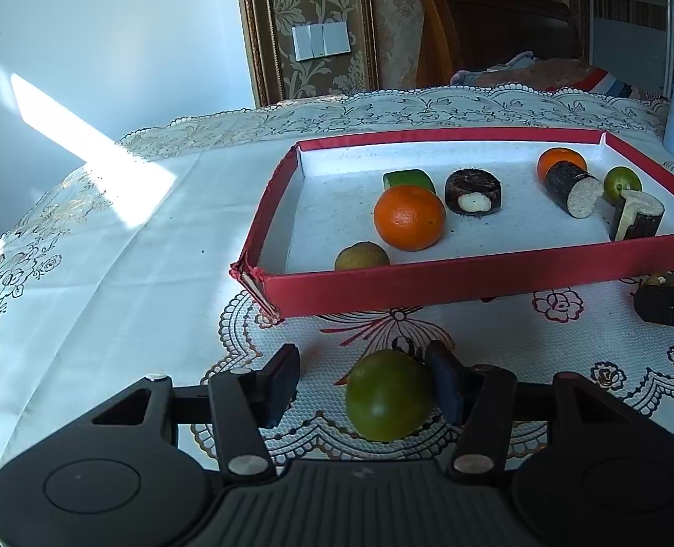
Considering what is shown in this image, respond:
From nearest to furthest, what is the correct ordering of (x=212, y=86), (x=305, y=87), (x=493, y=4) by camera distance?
(x=212, y=86) → (x=305, y=87) → (x=493, y=4)

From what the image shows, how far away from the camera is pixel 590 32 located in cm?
245.1

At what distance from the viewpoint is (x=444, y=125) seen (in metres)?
0.440

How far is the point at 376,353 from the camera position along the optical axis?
0.461ft

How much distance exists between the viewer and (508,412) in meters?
0.076

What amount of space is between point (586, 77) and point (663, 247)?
5.708 ft

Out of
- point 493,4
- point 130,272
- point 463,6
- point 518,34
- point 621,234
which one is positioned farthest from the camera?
point 518,34

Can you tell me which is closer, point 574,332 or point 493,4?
point 574,332

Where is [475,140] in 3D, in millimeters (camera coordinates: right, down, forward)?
(128, -124, 329)

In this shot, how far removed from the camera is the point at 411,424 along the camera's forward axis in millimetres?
131

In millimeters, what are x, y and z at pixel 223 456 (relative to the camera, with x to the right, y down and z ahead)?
(-22, 35, 65)

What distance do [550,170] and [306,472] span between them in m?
0.285

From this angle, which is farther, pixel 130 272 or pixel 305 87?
pixel 305 87

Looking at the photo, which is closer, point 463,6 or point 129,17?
point 129,17

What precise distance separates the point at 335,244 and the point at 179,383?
13.5 cm

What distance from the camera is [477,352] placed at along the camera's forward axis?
172 millimetres

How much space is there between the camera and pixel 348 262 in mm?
196

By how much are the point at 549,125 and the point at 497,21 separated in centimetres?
125.5

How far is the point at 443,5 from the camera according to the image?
101.9 centimetres

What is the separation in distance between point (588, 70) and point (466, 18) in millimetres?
880

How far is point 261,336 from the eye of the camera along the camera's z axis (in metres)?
0.199

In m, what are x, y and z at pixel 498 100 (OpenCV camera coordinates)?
(0.262, -0.284, 0.545)

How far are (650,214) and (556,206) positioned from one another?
8.5 cm
